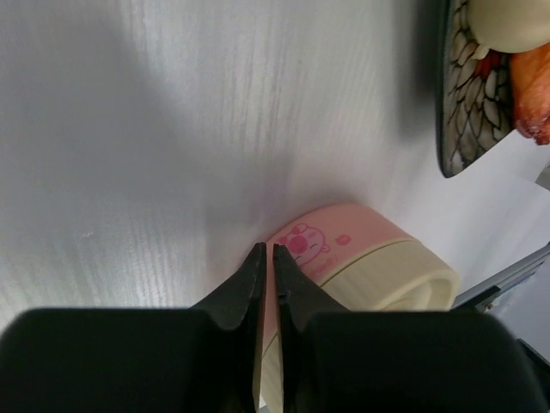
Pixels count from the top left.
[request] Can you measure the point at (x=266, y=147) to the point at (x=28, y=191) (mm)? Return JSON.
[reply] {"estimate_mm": 83}
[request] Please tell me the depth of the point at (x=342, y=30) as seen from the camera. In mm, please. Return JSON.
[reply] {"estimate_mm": 126}
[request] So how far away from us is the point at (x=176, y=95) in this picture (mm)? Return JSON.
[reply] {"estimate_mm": 107}
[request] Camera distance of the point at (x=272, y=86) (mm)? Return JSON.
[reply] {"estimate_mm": 124}
